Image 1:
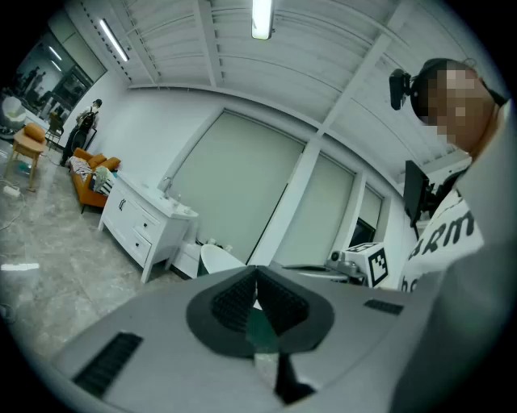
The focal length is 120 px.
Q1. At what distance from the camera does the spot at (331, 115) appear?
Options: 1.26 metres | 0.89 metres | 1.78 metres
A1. 1.26 metres

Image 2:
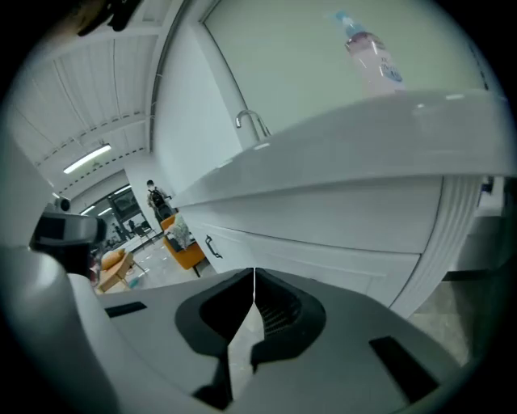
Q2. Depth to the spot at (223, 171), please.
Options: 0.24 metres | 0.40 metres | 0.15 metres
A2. 0.15 metres

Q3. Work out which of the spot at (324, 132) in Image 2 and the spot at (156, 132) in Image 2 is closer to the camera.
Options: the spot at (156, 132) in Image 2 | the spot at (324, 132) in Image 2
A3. the spot at (324, 132) in Image 2

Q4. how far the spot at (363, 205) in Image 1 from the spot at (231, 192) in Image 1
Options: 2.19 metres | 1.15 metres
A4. 2.19 metres

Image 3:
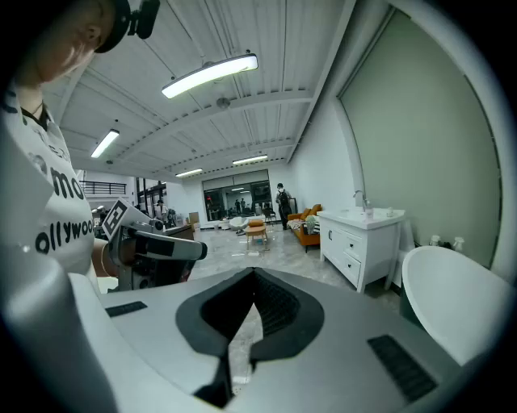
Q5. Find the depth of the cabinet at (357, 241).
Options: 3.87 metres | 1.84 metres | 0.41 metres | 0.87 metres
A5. 0.87 metres

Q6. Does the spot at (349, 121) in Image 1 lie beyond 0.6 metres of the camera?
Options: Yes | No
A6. Yes

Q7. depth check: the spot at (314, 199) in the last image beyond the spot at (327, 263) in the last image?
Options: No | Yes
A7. Yes

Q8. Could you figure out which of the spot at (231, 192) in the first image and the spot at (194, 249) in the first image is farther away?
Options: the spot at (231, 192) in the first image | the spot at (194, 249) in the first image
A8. the spot at (231, 192) in the first image

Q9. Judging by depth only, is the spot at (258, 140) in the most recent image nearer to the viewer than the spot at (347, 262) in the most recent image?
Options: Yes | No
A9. No

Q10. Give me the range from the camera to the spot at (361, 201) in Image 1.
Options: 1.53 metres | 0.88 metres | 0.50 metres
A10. 1.53 metres

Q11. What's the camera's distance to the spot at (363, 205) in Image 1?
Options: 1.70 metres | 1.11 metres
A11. 1.70 metres

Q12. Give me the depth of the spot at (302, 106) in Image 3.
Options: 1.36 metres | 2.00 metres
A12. 2.00 metres

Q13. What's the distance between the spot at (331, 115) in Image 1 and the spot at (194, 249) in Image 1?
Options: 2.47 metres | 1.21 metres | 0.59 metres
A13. 2.47 metres

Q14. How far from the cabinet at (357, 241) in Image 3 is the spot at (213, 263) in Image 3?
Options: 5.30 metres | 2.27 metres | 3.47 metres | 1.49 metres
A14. 2.27 metres

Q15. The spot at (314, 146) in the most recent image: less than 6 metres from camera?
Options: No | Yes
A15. Yes

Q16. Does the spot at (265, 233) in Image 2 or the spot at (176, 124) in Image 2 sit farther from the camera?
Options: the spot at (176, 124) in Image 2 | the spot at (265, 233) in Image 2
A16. the spot at (176, 124) in Image 2

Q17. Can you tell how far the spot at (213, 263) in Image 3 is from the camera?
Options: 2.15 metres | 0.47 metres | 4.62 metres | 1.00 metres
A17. 2.15 metres

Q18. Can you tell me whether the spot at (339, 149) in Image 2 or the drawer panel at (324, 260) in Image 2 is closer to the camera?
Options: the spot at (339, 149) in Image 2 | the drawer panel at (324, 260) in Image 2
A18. the spot at (339, 149) in Image 2

